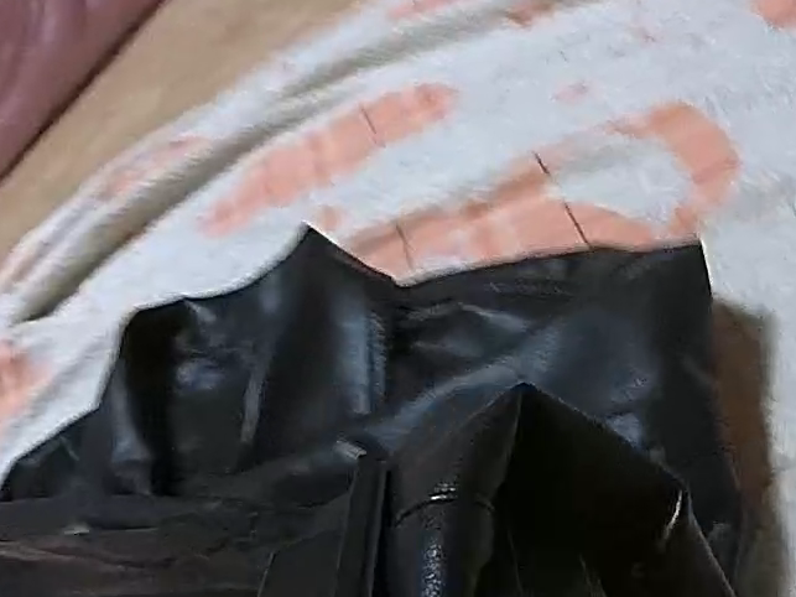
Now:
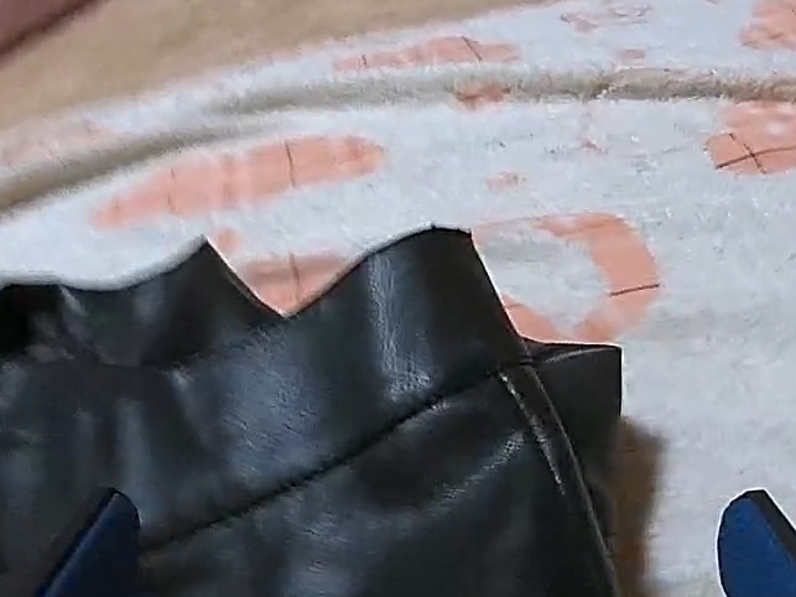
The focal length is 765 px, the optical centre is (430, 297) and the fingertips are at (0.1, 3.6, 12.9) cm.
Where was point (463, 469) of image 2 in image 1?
[568, 397]
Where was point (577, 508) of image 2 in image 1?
[676, 412]
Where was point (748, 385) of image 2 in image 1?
out of view
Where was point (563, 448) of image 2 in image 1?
[662, 355]
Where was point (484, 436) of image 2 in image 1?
[581, 363]
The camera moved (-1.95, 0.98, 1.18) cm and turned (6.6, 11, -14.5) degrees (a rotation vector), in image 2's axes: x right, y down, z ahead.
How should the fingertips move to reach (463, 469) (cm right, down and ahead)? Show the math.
Match in image 1: (568, 397)
Lens distortion: small
Without the rotation = (568, 397) rotated by (-6.6, -11, 14.5) degrees = (382, 499)
Parallax in x = 382 - 463 = -81 px
Pixels from centre = 382 - 430 = -48 px
Depth = (focal length * move right - pixels from centre * move ahead) / parallax = (765 * (-1.95) - (-48) * 1.18) / (-81) = (-1491.75 - (-56.64)) / (-81) = -1435.11 / (-81) = 17.7 cm
Right of the camera = (x - centre x) * depth / focal length = (463 - 430) * 17.7 / 765 = 0.8 cm
Down from the camera = (y - centre y) * depth / focal length = (469 - 297) * 17.7 / 765 = 4.0 cm
From the fingertips = (right, down, depth) - fingertips = (0.8, 4.0, 17.7) - (0.1, 3.6, 12.9) = (0.7, 0.4, 4.8) cm
If I closed now, would that point be between the fingertips? no
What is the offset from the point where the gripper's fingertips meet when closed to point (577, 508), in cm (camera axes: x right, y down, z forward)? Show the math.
Match in image 1: (676, 412)
Lens distortion: small
Without the rotation = (676, 412) rotated by (-6.6, -11, 14.5) degrees = (481, 537)
Parallax in x = 481 - 577 = -96 px
Pixels from centre = 481 - 430 = 51 px
Depth = (focal length * move right - pixels from centre * move ahead) / parallax = (765 * (-1.95) - 51 * 1.18) / (-96) = (-1491.75 - 60.18) / (-96) = -1551.93 / (-96) = 16.2 cm
Right of the camera ≈ 3.2 cm
Down from the camera ≈ 4.6 cm
From the fingertips = (right, down, depth) - fingertips = (3.2, 4.6, 16.2) - (0.1, 3.6, 12.9) = (3.1, 1.0, 3.3) cm
If I closed now, would that point be between the fingertips? no
